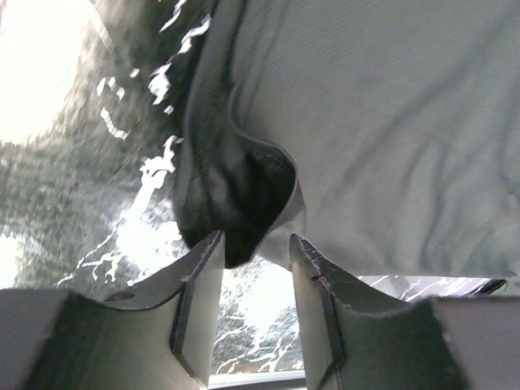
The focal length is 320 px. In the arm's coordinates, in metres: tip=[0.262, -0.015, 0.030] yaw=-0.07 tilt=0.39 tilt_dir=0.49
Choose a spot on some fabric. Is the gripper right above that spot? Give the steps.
Fabric: pixel (383, 101)
Going straight down, the gripper lands at: (244, 210)
Gap right in the picture: about 0.071 m
Gap up in the picture: about 0.052 m
Picture right, in the arm's axes = (cos(yaw), sin(yaw)) = (cos(-0.07), sin(-0.07)) = (0.998, -0.070)
Picture up, in the arm's axes = (-sin(yaw), cos(yaw)) = (0.070, 0.998)
Move = gap right * picture right + gap up * picture up = 0.071 * (0.998, -0.070) + 0.052 * (0.070, 0.998) = (0.074, 0.047) m
Goal = tip + move = (0.262, -0.015) + (0.074, 0.047) = (0.336, 0.032) m
Distance to move = sqrt(0.074^2 + 0.047^2) = 0.088 m
Lined up (within 0.02 m)? 0.088 >= 0.02, so no
